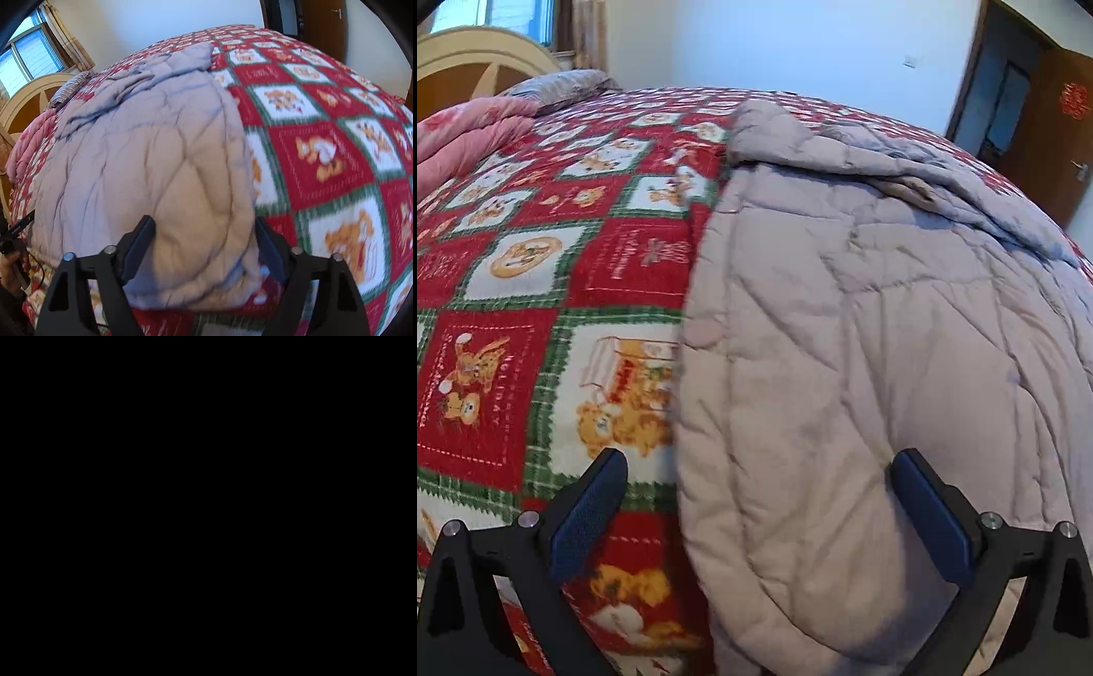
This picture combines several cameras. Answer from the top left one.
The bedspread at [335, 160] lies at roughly 11 centimetres from the camera.
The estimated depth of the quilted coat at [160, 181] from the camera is 13 centimetres.
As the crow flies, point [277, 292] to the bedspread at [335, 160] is 13 centimetres.
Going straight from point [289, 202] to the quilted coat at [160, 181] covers 11 centimetres.
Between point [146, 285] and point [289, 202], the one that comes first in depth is point [146, 285].
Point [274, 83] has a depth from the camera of 20 centimetres.
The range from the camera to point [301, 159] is 13 centimetres.
